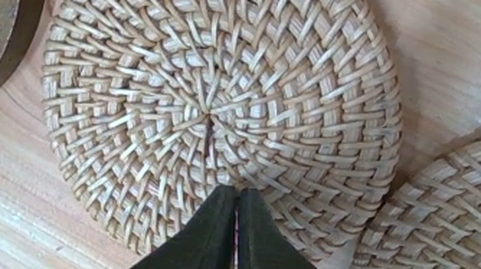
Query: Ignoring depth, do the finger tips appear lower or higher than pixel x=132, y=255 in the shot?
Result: Higher
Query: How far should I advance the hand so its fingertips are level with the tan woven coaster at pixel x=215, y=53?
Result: Approx. 0.025 m
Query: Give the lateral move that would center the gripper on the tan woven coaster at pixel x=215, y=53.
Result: Left by 0.005 m
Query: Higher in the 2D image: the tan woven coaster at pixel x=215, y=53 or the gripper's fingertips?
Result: The tan woven coaster at pixel x=215, y=53
